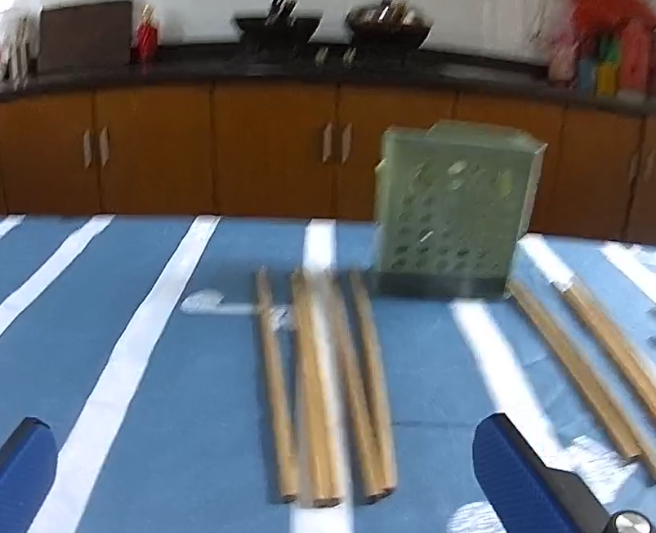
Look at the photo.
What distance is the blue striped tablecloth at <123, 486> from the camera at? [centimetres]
22 cm or so.
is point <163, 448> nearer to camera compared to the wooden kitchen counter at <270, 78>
Yes
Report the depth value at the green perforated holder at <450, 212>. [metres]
I'd say 0.41 m.
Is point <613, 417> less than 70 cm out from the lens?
Yes
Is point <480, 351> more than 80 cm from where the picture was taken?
No
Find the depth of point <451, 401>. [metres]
0.31 m.
